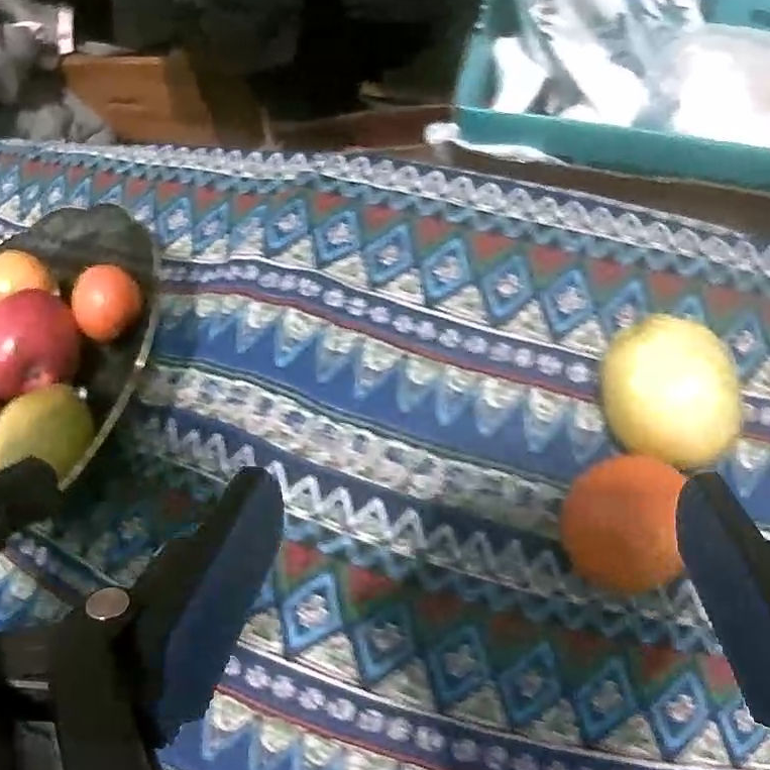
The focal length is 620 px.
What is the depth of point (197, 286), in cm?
37.1
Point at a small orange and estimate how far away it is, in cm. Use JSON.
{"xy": [619, 534], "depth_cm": 24.9}
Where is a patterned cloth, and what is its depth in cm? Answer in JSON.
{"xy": [445, 735], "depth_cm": 23.5}
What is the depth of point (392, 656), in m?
0.258
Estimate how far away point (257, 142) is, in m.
0.966
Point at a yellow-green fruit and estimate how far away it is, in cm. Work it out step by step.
Position in the image: (669, 383)
Edge pixels: (600, 392), (739, 392)
Size in pixels = 739 − 600 = 139 px
Physical size ≈ 6.7 cm
Depth = focal length × physical size ÷ size in pixels = 620 × 6.7 ÷ 139 = 29.9 cm
